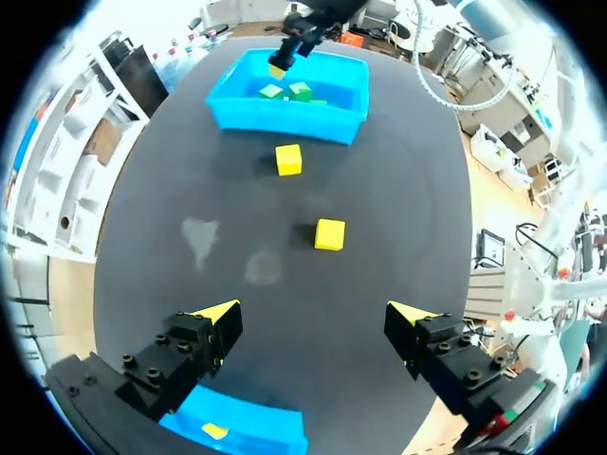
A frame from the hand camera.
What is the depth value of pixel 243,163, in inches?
approx. 10.6in
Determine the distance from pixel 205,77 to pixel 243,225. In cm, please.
approx. 39.7cm
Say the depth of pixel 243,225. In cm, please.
approx. 25.1cm
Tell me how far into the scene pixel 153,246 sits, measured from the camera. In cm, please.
approx. 23.2cm
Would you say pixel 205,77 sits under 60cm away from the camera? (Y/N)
Y
